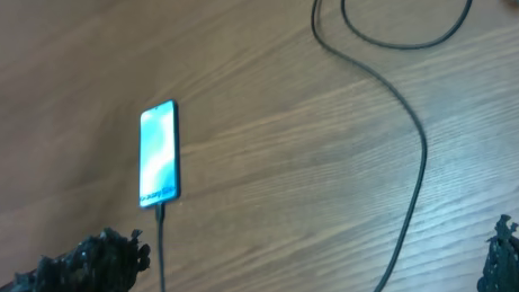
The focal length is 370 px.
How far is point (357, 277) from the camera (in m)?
0.39
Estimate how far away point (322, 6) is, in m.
0.52
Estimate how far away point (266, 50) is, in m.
0.54
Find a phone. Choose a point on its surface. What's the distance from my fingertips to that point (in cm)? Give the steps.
Where the fingertips would meet: at (312, 251), depth ≈ 9.5 cm
Phone: at (160, 191), depth ≈ 53.5 cm
Forward = object depth - fingertip depth = 53.5 - 9.5 = 44.0 cm
Right of the fingertips ≈ -22.4 cm
Down from the fingertips ≈ 7.3 cm
Distance = √(forward² + right² + down²) = √(44.0² + (-22.4)² + 7.3²) = 49.9 cm
